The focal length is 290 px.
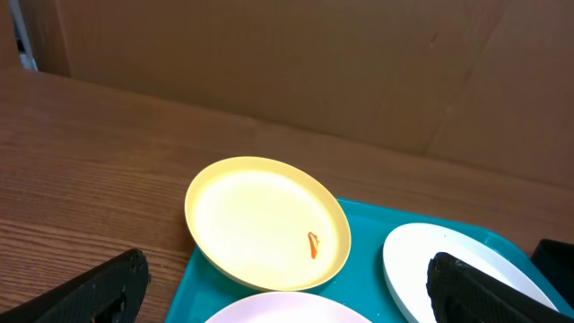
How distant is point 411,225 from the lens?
36.5 centimetres

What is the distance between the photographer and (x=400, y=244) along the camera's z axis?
0.346 m

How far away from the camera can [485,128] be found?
0.608m

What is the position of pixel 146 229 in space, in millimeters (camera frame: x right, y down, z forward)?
(-148, 70, 302)

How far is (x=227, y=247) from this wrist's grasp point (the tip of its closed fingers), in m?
0.215

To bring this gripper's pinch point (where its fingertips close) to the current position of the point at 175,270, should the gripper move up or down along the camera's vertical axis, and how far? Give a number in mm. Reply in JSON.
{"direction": "down", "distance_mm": 67}

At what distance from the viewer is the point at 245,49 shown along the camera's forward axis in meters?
0.545

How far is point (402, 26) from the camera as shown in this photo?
20.00 inches

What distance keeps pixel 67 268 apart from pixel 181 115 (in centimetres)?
34.6

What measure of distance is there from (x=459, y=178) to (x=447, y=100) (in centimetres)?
15.6

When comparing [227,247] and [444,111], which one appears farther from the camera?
[444,111]

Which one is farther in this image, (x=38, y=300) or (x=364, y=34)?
(x=364, y=34)

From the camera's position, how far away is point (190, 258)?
0.871 feet

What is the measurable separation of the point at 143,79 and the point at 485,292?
65.0cm

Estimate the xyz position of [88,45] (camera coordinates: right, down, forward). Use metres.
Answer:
(-0.387, -0.227, 0.558)

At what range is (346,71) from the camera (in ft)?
1.822

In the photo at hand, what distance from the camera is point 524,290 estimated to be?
330 mm

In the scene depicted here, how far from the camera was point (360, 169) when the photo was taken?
516mm

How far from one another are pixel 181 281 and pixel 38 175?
23.3 cm

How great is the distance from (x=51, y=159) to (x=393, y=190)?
48.6 centimetres

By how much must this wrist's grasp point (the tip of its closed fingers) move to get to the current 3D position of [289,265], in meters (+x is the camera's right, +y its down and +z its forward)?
(0.002, 0.072, 0.204)

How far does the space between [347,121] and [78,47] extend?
0.552 metres

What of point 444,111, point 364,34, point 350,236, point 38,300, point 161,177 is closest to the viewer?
point 38,300

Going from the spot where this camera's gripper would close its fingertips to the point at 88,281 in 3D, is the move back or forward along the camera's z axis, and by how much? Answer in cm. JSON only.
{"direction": "back", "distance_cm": 2.6}

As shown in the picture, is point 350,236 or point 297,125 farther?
point 297,125

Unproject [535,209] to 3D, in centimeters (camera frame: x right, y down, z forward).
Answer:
(45.9, 8.7, 53.4)

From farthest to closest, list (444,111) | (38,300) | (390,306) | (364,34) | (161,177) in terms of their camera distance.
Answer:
(444,111)
(364,34)
(161,177)
(390,306)
(38,300)
